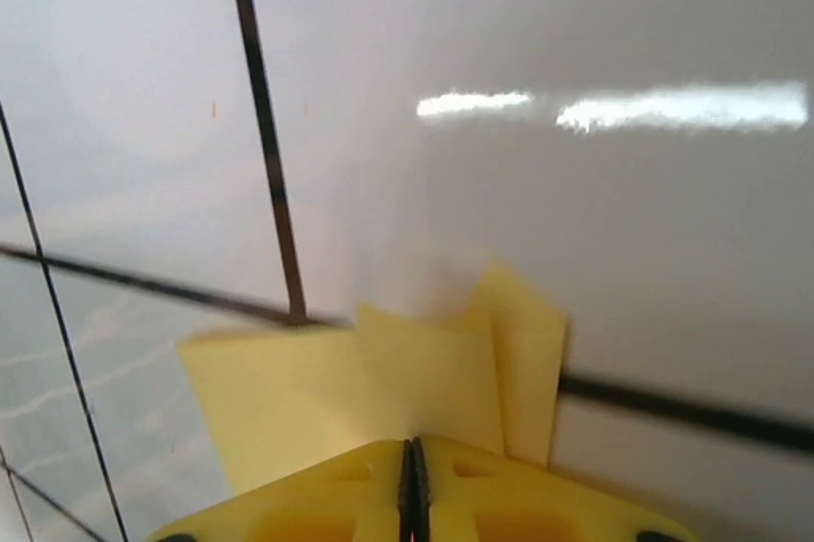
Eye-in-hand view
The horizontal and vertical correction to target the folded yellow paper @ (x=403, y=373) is 0.002m to the left and 0.015m up.
